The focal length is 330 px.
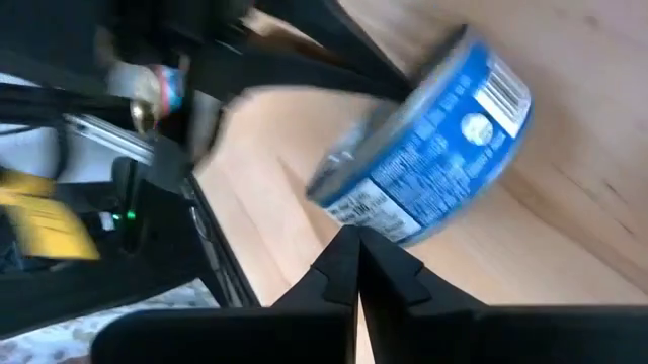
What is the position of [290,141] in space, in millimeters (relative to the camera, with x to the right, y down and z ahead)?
(-30, -31, 245)

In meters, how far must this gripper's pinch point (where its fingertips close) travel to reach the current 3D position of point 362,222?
0.01

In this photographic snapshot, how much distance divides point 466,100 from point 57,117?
452 mm

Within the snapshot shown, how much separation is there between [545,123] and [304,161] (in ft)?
0.49

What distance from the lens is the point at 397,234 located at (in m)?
0.12

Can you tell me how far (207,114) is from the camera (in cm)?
14.7

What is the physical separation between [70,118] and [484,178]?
456mm

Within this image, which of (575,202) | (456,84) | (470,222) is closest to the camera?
(456,84)

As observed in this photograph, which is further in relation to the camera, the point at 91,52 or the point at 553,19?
the point at 553,19

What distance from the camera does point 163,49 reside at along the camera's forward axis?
0.421 feet

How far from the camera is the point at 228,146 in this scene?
31.4cm

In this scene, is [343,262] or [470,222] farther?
[470,222]

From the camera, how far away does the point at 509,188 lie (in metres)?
0.14

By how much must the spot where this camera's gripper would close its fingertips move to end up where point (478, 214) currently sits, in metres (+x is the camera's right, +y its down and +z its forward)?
(0.057, -0.004, 0.041)

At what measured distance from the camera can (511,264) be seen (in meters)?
0.14

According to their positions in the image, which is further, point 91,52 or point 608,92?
point 608,92

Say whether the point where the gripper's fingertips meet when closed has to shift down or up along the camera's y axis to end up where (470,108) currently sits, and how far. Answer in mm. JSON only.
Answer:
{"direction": "up", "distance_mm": 42}

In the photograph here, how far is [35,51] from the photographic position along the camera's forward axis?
80mm

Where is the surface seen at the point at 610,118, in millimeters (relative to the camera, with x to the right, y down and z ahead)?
(99, -23, 115)

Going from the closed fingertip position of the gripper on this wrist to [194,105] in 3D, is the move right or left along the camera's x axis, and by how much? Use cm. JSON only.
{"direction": "left", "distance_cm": 7.0}

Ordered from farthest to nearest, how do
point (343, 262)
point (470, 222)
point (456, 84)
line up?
point (470, 222), point (456, 84), point (343, 262)

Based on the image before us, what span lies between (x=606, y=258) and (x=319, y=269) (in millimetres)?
112

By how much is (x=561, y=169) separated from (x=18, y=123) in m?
0.50

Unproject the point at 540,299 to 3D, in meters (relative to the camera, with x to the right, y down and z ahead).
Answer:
(0.086, 0.048, 0.134)

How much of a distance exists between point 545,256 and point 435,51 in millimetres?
105

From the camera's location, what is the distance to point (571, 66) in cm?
12.2

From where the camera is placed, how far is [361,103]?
0.640 feet
